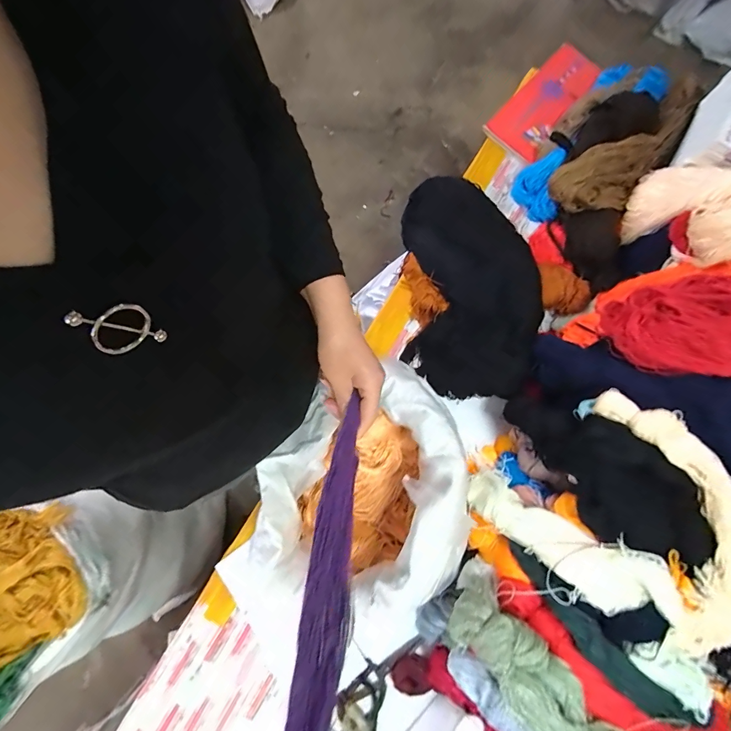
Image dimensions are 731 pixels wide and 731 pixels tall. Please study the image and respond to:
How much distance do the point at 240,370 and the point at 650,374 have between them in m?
0.597

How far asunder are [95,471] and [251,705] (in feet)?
2.083

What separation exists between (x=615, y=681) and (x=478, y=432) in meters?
0.410

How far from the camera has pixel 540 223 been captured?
0.882 metres

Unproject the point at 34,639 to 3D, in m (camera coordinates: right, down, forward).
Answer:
(-0.550, 0.456, 0.653)

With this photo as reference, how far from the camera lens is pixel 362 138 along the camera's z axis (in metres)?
1.757

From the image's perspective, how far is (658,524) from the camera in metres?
0.541

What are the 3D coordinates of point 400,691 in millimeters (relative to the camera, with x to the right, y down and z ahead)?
(61, 580, 699)

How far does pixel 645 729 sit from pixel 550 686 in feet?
0.478

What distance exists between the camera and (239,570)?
0.725m

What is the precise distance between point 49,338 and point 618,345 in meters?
0.765

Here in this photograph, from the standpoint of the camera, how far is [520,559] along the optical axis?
60.7 centimetres

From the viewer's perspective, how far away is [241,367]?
1.316ft

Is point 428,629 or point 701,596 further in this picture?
point 428,629

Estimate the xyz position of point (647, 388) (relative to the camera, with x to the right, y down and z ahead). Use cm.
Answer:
(42.3, 3.5, 59.1)

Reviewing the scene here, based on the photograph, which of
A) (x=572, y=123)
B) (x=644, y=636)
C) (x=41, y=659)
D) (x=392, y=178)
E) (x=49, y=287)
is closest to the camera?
(x=49, y=287)

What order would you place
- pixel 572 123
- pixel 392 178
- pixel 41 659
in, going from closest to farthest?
1. pixel 41 659
2. pixel 572 123
3. pixel 392 178

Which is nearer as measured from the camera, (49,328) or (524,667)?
(49,328)

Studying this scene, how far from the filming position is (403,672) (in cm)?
71.1

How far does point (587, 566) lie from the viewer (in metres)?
0.558

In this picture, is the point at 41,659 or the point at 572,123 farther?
the point at 572,123

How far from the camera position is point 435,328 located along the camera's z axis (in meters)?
0.840

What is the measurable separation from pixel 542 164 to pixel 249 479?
1.240 metres
